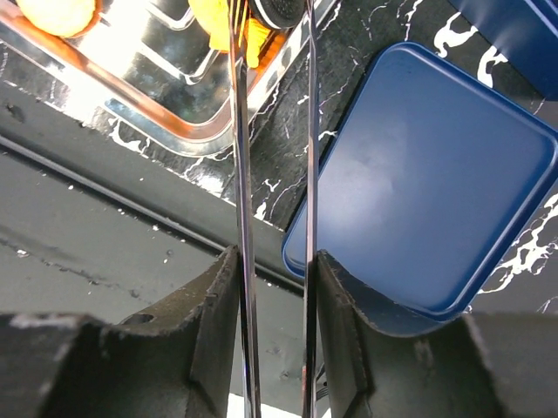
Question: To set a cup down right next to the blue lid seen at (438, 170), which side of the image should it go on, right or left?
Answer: right

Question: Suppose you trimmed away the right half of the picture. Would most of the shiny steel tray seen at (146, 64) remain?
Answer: yes

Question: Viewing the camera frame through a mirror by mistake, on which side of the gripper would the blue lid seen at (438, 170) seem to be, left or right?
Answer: left

